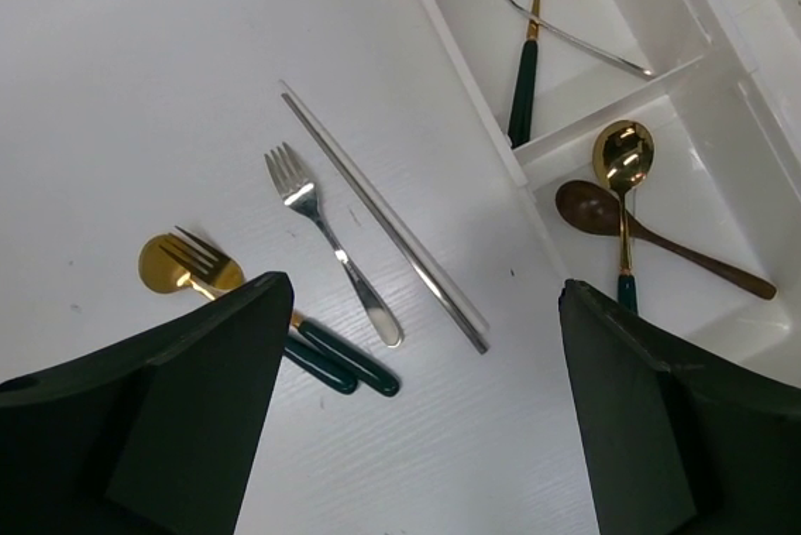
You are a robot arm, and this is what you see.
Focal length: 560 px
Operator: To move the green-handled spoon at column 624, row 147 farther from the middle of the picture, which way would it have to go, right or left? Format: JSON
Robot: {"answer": "right"}
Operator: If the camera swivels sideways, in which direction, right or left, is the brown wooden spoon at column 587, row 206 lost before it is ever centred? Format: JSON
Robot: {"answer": "left"}
